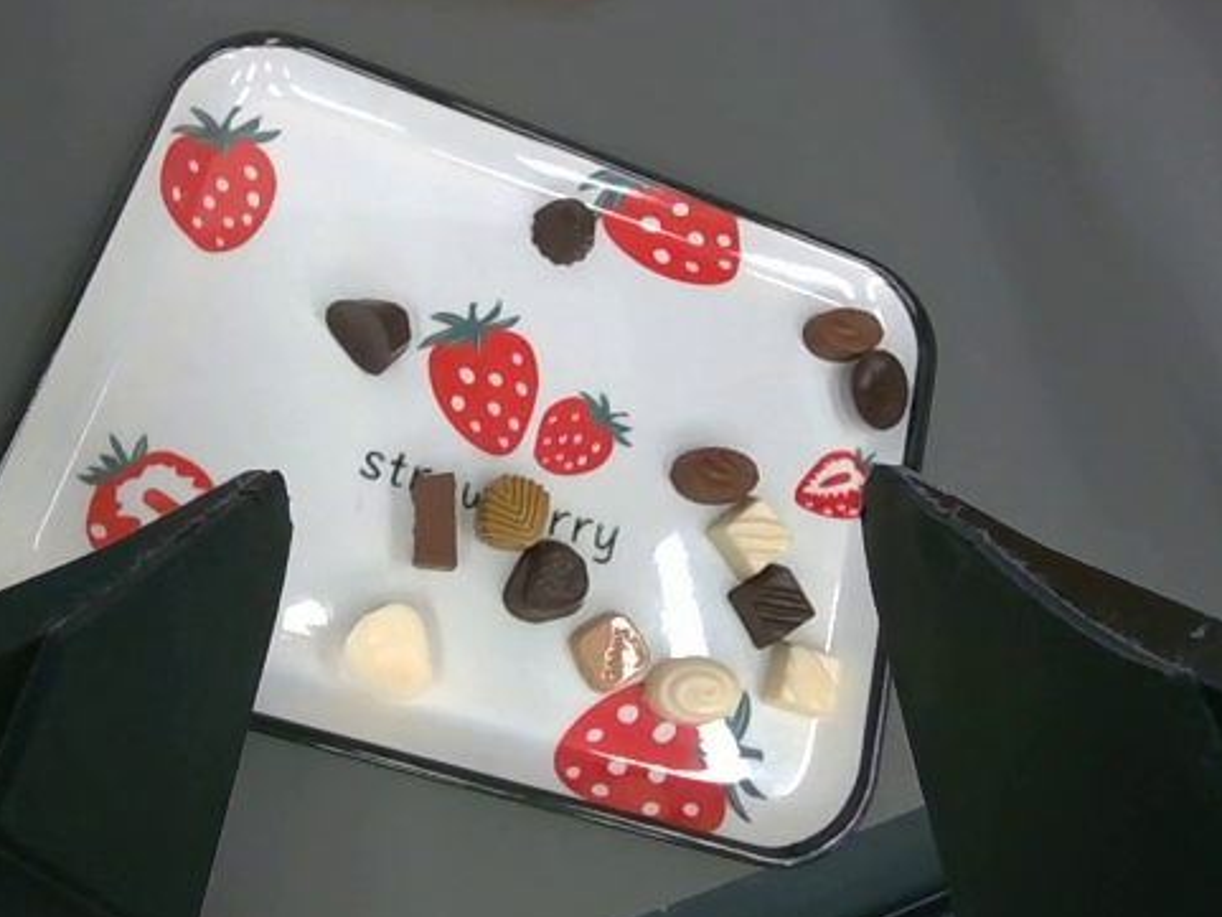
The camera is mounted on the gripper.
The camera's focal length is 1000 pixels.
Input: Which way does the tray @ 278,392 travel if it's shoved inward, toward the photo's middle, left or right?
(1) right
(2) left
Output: (1)
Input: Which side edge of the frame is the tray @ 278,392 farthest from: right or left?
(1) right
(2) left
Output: (1)
